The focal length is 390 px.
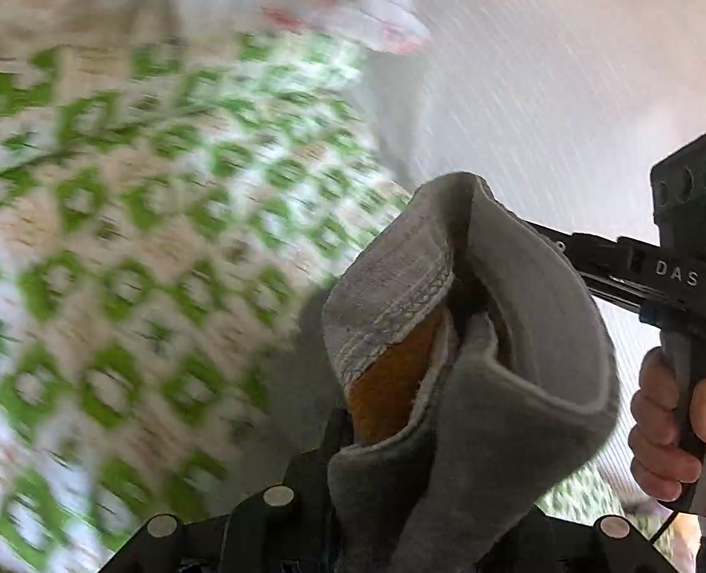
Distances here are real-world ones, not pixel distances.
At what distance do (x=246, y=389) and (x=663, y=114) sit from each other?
60.6 centimetres

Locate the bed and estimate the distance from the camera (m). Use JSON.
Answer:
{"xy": [94, 222], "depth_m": 0.200}

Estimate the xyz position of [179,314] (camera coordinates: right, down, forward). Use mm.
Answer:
(-108, 16, 227)

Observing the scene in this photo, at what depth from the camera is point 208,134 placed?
0.289 metres

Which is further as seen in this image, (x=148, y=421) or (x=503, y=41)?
(x=503, y=41)

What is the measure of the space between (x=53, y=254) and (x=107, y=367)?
73 millimetres

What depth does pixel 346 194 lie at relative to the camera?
0.391m

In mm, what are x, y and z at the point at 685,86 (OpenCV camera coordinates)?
(466, -310, 357)

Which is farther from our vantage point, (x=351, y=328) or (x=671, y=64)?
(x=671, y=64)

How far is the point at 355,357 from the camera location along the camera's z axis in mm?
81

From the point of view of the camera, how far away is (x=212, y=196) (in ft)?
0.911

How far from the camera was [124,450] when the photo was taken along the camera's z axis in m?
0.164

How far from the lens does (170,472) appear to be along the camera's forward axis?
176 millimetres

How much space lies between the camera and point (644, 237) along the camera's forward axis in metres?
0.443

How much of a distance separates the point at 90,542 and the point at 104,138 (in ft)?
0.800

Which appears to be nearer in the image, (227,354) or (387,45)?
(227,354)

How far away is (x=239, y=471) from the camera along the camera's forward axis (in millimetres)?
208

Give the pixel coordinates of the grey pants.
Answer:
(456,375)

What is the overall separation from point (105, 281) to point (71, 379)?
0.202 feet
